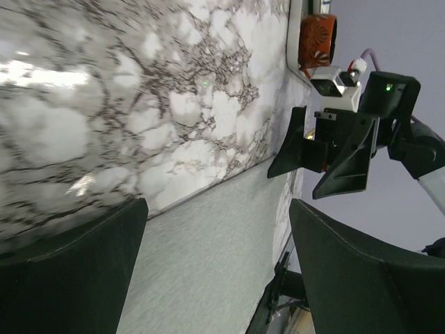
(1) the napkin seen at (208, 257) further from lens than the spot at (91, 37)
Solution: yes
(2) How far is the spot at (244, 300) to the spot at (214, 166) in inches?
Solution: 10.4
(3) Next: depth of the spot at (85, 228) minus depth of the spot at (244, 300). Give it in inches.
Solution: -12.2
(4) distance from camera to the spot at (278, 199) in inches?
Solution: 20.8
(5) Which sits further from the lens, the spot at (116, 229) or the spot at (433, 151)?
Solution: spot at (433, 151)
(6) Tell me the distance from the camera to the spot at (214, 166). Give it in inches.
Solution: 9.4
